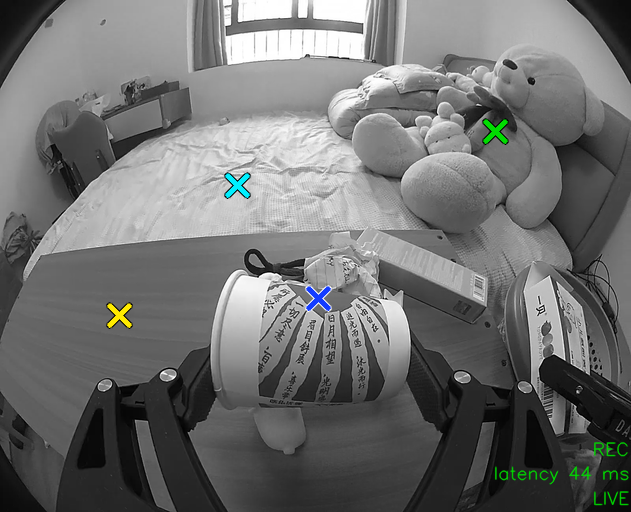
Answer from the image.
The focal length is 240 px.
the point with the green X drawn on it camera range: 22 inches
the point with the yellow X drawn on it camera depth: 8 inches
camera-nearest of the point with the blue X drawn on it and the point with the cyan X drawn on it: the point with the blue X drawn on it
